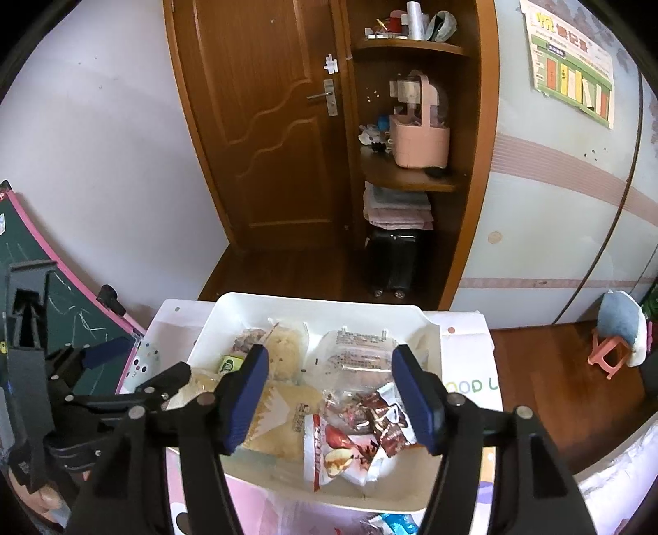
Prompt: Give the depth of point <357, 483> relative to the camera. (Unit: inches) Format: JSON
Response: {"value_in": 8.3}

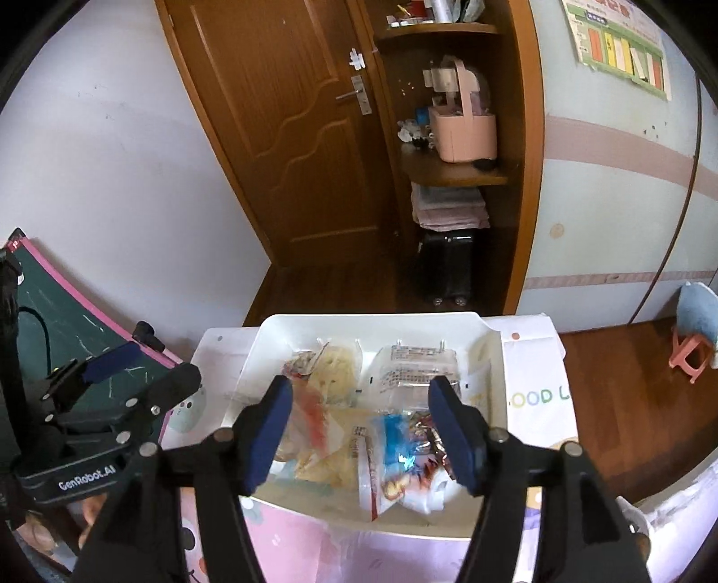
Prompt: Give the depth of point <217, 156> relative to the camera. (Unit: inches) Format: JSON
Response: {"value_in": 44.5}

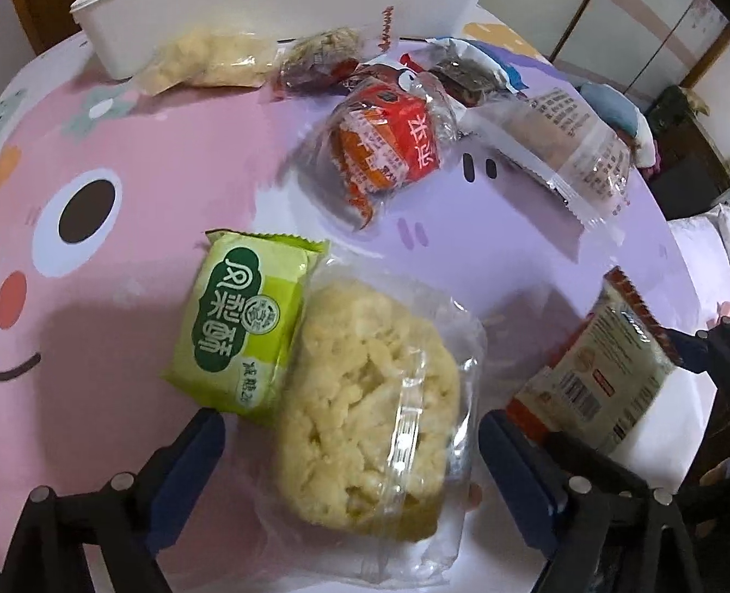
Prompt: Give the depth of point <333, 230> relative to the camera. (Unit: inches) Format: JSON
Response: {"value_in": 5.6}

